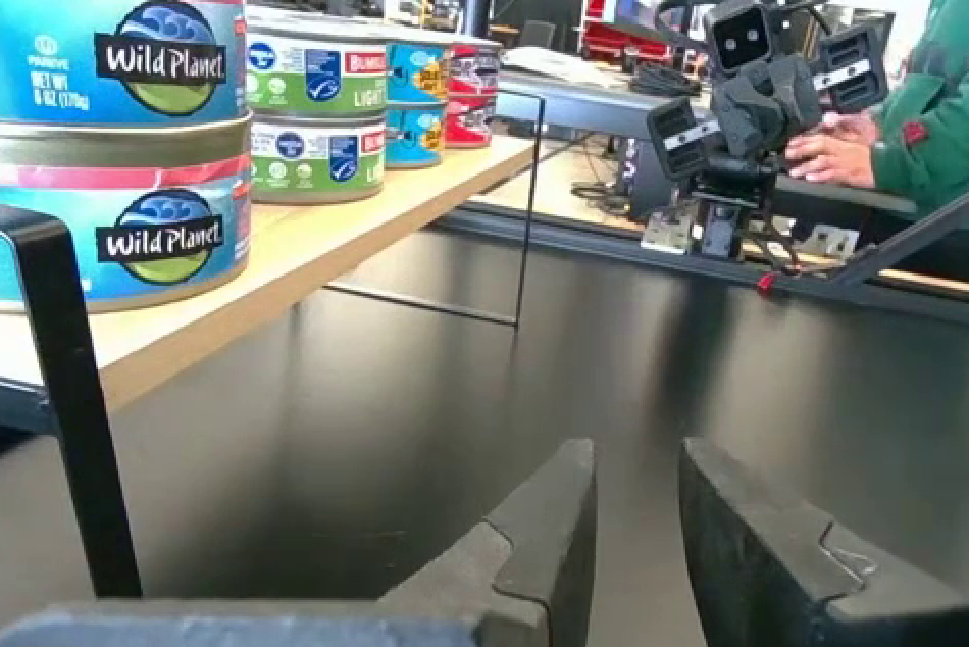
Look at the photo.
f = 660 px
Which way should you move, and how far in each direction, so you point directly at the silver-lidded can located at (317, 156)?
Slide 11.4 centimetres left and 3.9 centimetres up.
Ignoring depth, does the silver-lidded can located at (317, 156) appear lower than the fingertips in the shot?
No.
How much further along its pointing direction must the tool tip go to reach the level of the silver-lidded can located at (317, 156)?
Still 17.4 centimetres.
